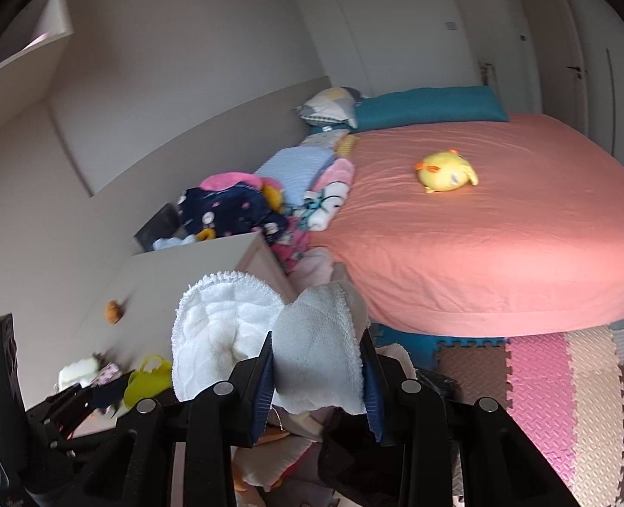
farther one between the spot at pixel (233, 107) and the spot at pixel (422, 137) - The spot at pixel (422, 137).
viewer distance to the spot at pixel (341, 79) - 237.2 centimeters.
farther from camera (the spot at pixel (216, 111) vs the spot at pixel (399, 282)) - The spot at pixel (216, 111).
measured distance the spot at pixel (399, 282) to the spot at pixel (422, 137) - 99.6 centimeters.
